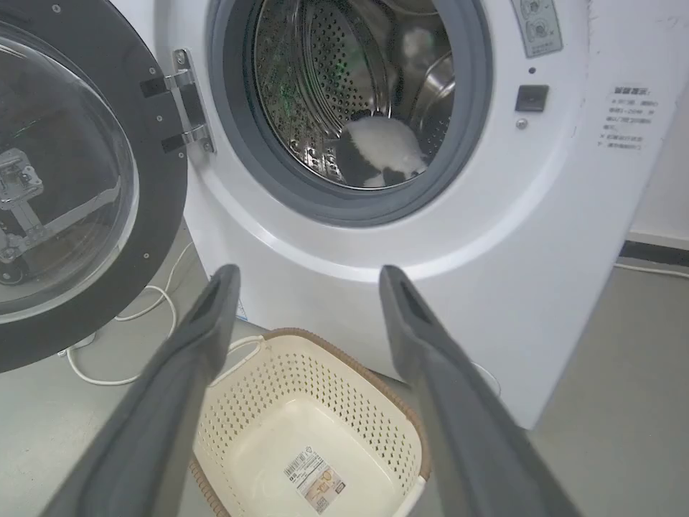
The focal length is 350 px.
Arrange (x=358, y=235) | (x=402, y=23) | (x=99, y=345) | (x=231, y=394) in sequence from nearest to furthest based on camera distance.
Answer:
1. (x=358, y=235)
2. (x=231, y=394)
3. (x=402, y=23)
4. (x=99, y=345)

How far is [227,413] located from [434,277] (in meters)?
0.37

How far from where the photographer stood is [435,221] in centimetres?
42.2

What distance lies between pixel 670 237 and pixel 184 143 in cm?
98.0

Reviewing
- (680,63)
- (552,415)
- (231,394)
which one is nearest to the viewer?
(680,63)

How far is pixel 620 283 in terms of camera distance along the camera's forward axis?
809 mm

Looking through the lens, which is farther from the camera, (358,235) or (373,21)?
(373,21)

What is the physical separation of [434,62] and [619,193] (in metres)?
0.47

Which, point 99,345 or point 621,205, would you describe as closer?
point 621,205

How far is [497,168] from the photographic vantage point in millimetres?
359

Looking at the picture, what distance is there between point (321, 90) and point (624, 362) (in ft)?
2.35

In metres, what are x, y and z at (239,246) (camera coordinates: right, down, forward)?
(-0.183, -0.021, 0.593)

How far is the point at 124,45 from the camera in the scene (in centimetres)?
36.9

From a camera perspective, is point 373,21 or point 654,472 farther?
point 373,21

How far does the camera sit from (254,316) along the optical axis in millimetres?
704

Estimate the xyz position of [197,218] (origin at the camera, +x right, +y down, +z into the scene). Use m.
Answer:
(-0.261, -0.071, 0.598)

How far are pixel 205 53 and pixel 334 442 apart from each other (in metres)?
0.59

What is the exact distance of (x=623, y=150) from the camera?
0.955 feet

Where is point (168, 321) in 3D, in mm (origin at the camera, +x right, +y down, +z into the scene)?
(-420, 150, 794)

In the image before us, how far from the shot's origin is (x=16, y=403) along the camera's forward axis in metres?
0.63

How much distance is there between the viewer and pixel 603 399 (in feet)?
1.98

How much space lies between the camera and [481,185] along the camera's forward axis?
376mm

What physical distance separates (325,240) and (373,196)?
98 millimetres
